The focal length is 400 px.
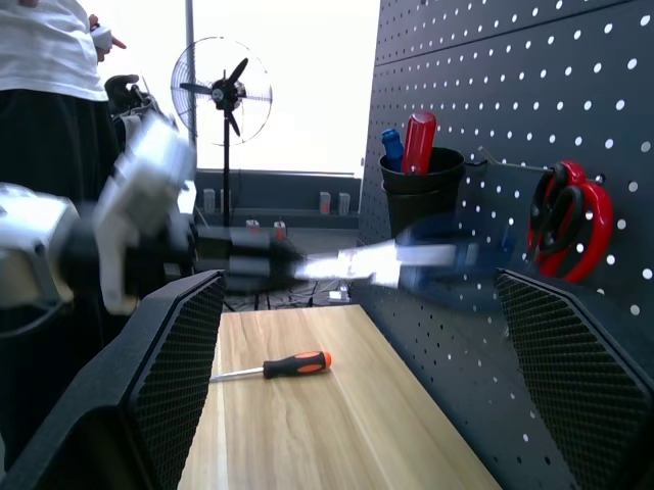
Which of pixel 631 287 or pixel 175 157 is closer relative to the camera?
pixel 175 157

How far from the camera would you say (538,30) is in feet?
0.99

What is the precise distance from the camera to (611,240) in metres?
0.25

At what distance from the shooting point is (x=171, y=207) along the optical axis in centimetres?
19.3

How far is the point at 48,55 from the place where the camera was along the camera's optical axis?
34.00 inches

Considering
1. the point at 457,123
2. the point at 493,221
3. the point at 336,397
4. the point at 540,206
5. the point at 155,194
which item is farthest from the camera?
the point at 336,397

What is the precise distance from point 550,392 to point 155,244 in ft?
0.65

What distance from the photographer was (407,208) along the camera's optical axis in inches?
14.74

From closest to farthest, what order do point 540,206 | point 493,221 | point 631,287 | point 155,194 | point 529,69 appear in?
point 155,194, point 631,287, point 540,206, point 529,69, point 493,221

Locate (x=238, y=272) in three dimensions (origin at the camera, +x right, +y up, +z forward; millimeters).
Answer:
(-51, -17, 247)

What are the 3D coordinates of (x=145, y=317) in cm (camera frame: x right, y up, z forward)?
(-3.2, -1.3, 7.3)

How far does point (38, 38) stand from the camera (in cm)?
85.0

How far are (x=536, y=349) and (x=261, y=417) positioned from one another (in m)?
0.39

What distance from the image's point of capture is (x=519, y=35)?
321 mm

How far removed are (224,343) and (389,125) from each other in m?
0.39

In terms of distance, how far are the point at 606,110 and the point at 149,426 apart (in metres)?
0.30

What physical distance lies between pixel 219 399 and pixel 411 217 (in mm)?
289

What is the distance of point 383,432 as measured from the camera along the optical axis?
0.42m

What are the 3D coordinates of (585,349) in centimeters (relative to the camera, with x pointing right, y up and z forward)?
(4.7, -1.9, 7.1)

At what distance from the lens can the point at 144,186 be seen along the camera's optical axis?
0.18m

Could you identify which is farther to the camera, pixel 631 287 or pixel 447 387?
pixel 447 387

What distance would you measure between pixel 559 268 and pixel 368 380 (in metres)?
0.29

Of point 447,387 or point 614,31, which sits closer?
point 614,31
